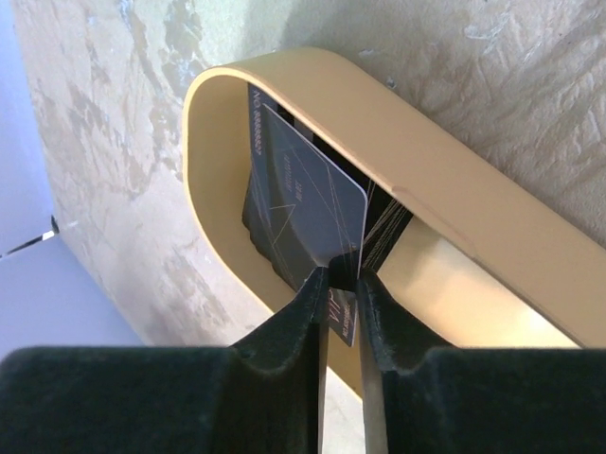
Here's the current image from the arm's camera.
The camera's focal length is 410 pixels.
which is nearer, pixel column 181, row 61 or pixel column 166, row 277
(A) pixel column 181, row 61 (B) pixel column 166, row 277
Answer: A
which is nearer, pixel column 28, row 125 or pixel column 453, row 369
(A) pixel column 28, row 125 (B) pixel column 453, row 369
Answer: B
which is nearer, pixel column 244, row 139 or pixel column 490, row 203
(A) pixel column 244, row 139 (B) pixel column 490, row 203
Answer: B
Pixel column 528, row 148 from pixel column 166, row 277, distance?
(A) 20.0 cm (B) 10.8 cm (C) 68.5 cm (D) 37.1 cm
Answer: D
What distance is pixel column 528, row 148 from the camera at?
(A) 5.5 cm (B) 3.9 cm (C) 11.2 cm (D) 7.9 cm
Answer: C
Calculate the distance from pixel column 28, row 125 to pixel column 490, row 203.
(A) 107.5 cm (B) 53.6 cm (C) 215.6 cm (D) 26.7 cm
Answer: B
